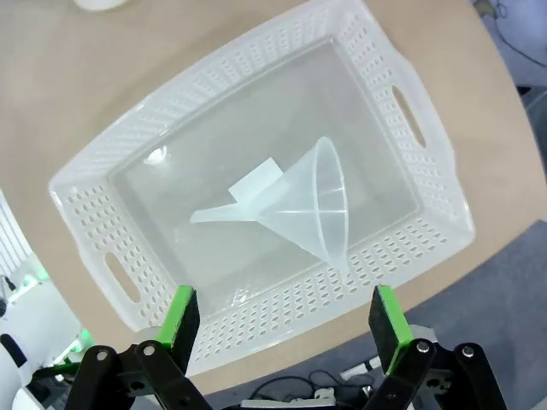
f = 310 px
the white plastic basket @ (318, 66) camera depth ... 259mm
